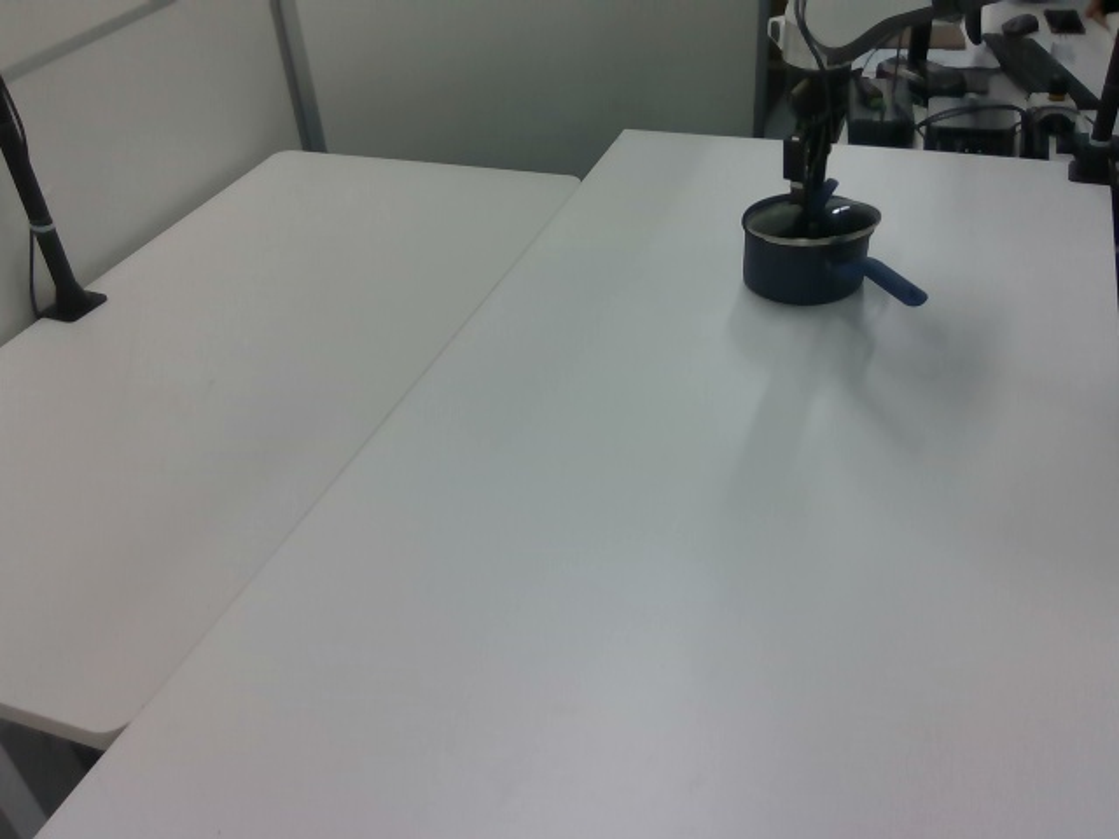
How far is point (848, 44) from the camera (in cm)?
108.7
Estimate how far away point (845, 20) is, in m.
1.070
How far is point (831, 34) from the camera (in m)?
1.087
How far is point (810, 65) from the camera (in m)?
1.230
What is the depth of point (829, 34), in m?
1.088
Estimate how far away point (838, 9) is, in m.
1.069
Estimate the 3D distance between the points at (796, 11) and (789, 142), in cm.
14.8
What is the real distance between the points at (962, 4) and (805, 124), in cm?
29.3
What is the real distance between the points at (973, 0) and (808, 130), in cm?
30.1
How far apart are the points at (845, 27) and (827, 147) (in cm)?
29.1
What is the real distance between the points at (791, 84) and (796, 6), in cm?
9.5
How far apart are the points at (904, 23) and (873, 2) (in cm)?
3.7
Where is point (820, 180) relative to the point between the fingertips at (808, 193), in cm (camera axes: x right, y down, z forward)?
1.9, -1.9, 1.5
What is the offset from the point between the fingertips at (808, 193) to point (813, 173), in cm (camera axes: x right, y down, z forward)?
1.0, -2.8, 1.4
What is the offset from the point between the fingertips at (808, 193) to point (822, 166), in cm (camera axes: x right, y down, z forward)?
1.9, -3.4, 0.2
